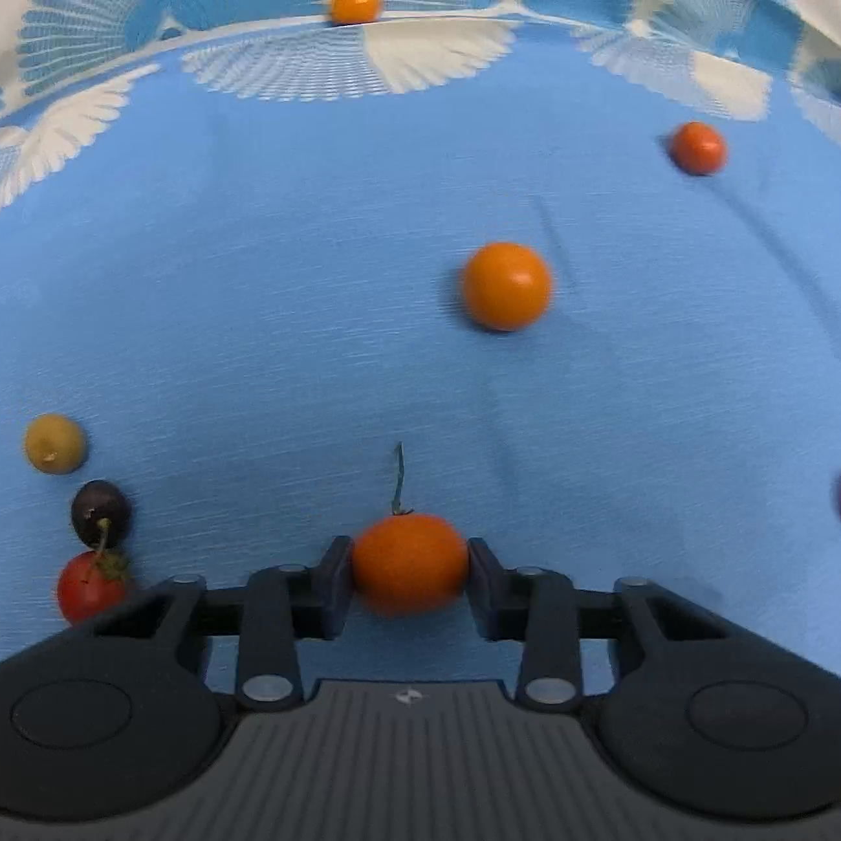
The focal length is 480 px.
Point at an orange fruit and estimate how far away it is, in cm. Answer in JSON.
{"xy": [506, 284], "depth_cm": 17.6}
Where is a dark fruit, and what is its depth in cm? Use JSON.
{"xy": [99, 503], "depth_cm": 15.0}
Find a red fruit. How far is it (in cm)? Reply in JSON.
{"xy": [92, 582], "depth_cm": 13.7}
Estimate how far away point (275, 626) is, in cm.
7.7
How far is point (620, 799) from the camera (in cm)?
3.8
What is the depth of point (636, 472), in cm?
17.5
